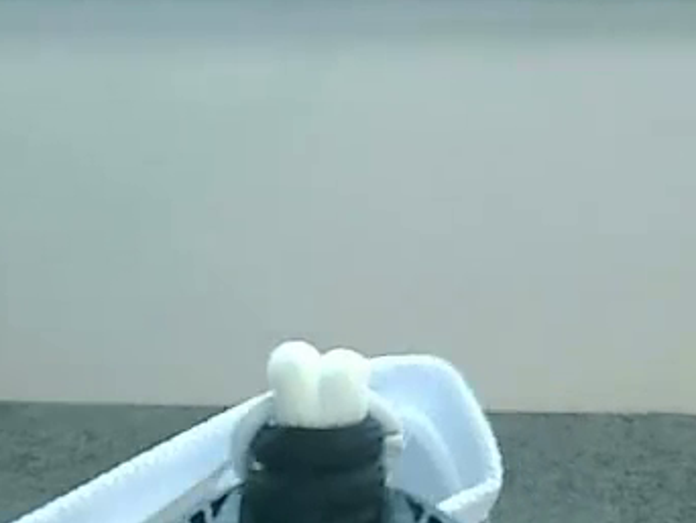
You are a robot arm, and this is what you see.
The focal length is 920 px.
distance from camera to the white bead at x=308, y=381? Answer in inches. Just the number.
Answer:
4.4
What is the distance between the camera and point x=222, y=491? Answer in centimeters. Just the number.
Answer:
11.9
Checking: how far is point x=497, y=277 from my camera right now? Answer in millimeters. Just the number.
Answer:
501
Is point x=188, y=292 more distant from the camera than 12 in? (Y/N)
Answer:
Y
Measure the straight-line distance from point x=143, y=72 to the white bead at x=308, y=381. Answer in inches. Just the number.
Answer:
15.3
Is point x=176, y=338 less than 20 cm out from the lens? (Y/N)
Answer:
N
